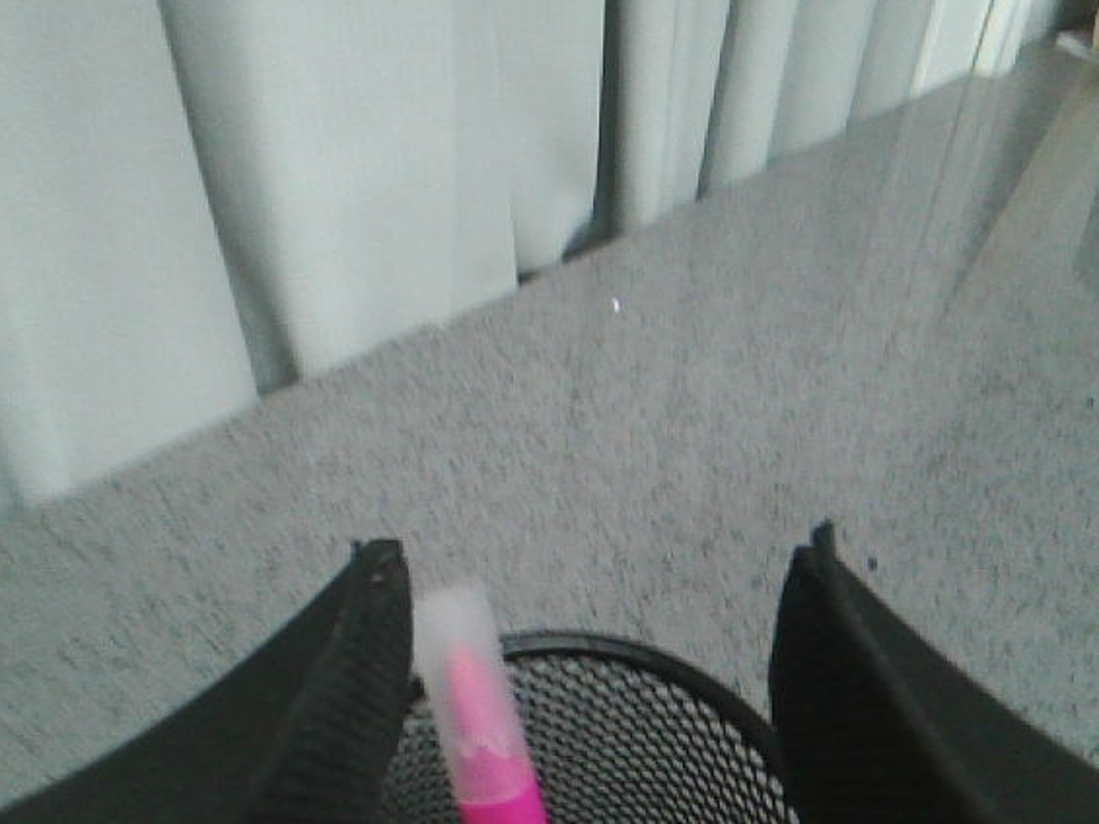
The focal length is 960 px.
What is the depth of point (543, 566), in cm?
33.0
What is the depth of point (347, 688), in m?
0.082
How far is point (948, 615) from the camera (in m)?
0.333
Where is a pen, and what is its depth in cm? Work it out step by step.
Location: (477, 714)
Opposite edges: (437, 730), (516, 708)
Size in pixels = sqrt((516 - 437)^2 + (730 - 708)^2) = 82 px
Actual size ≈ 1.4 cm
Distance from the camera = focal length * actual size / size in pixels = 960 * 1.4 / 82 = 16.4 cm
